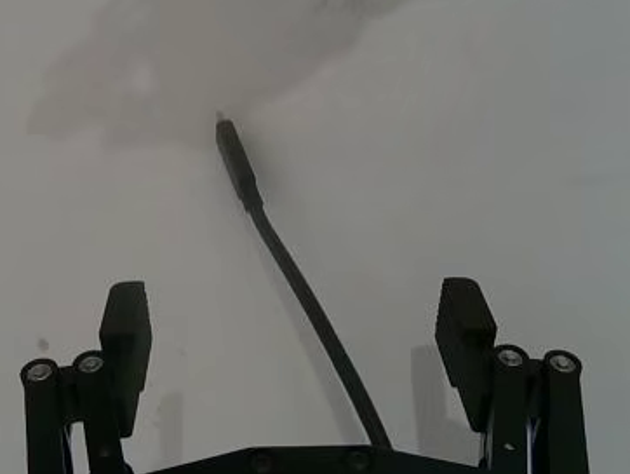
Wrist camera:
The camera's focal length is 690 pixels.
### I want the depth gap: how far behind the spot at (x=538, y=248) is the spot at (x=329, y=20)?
4.9cm

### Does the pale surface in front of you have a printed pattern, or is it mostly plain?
Mostly plain, with shadows

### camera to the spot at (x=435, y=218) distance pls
22.5cm

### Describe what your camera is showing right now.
A dark cable with a plug at its end lies on a pale surface, between the two open black fingers of my gripper.

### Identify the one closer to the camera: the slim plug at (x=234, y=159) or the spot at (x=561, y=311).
the spot at (x=561, y=311)

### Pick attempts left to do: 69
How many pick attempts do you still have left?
69 pick attempts

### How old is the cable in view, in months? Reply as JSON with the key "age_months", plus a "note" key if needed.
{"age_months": null, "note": "The age can't be told from the photo."}

